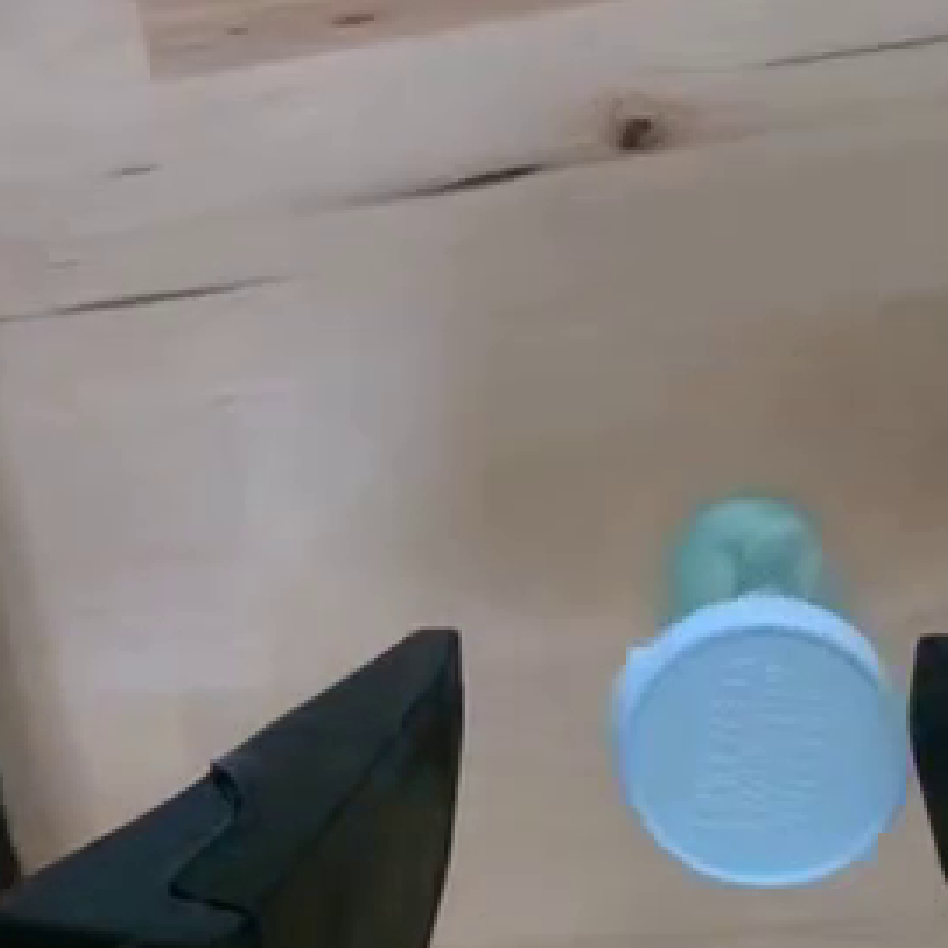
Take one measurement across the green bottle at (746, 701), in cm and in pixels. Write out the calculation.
Physical size ≈ 2.5 cm
Edges: (620, 765), (868, 641)
Size in pixels = √((868 − 620)² + (765 − 641)²) = 277 px
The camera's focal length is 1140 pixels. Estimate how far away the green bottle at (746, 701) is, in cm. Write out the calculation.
Depth = focal length × physical size / size in pixels = 1140 × 2.5 / 277 = 10.3 cm
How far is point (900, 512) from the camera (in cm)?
15.8
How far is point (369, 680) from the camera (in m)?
0.092
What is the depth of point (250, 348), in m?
0.162
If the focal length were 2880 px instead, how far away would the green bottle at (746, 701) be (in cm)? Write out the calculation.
Depth = focal length × physical size / size in pixels = 2880 × 2.5 / 277 = 26.0 cm
